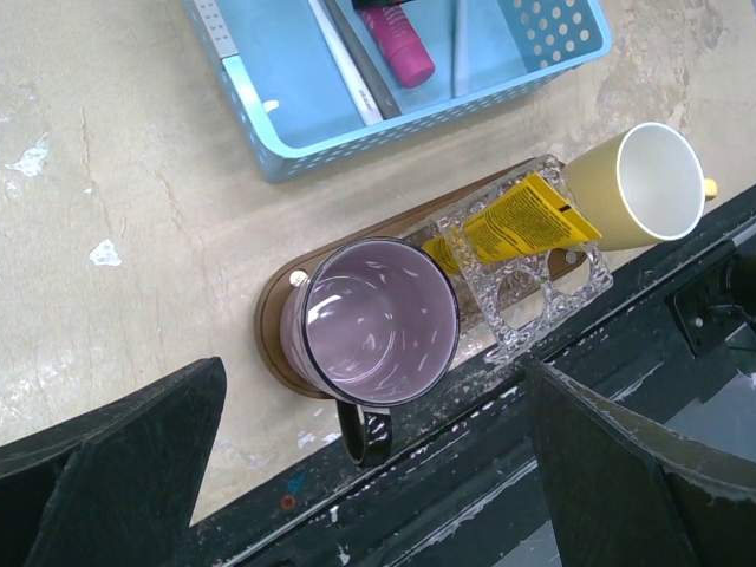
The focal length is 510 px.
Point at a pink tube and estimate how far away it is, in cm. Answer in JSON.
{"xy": [404, 52], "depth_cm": 38.3}
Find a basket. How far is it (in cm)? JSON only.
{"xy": [536, 38], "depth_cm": 44.4}
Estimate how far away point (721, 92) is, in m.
0.580
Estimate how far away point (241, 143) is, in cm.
36.1
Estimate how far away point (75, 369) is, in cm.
30.8
